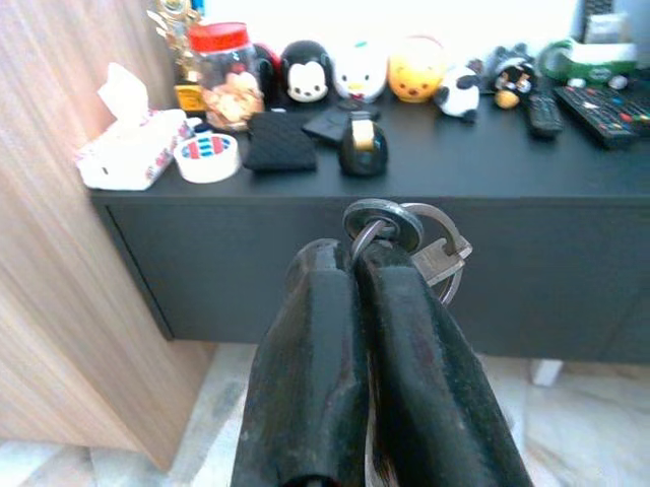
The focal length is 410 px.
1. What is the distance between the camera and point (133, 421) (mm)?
702 millimeters
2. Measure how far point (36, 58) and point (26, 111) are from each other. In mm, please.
70 millimeters
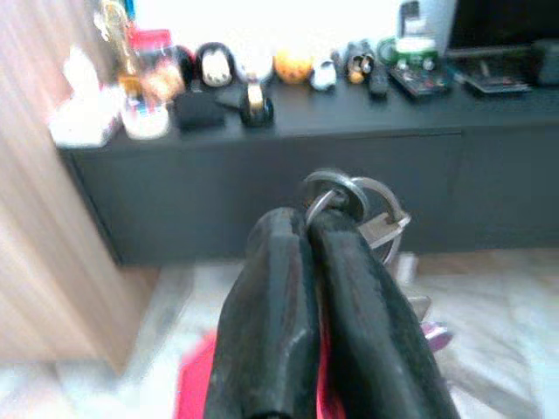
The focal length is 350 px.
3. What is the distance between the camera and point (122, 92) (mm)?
781 millimeters
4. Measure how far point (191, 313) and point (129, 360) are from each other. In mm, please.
196 millimeters
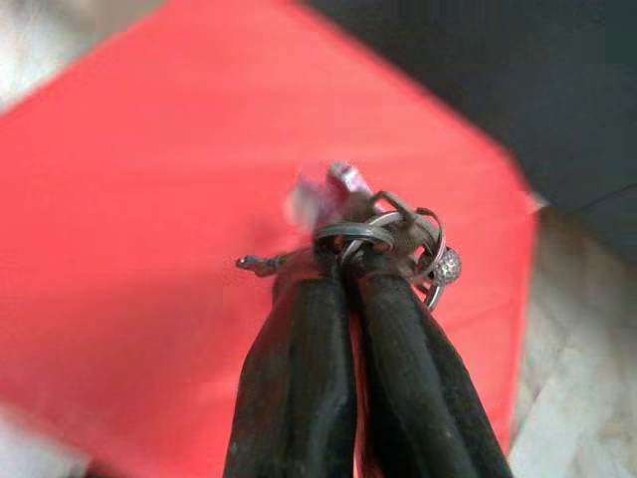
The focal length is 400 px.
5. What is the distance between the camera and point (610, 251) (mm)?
859 millimeters
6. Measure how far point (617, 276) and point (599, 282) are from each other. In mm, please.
54 millimeters
